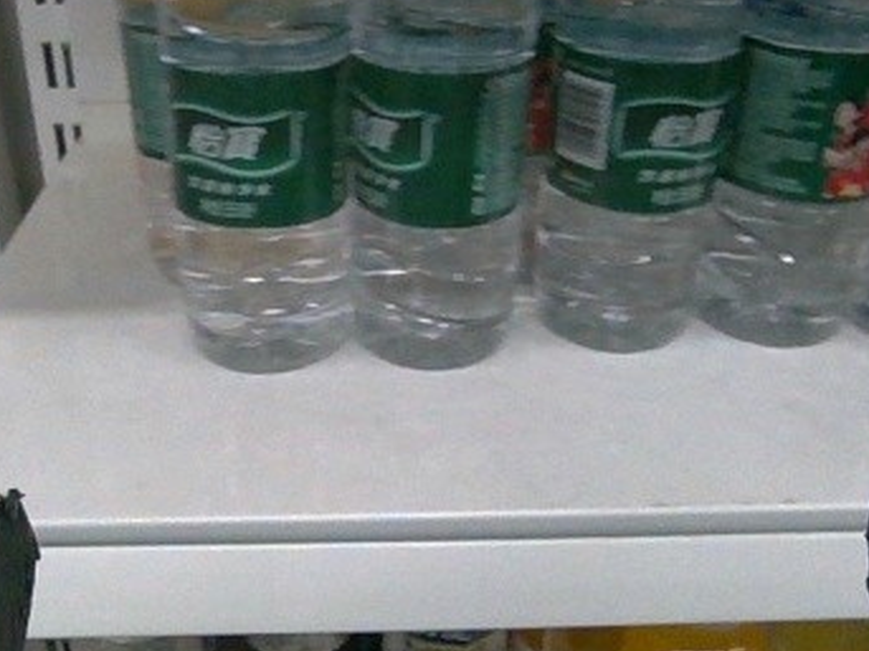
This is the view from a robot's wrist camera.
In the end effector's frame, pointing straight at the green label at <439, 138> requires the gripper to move down.
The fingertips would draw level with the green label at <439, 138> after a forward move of 24 cm.
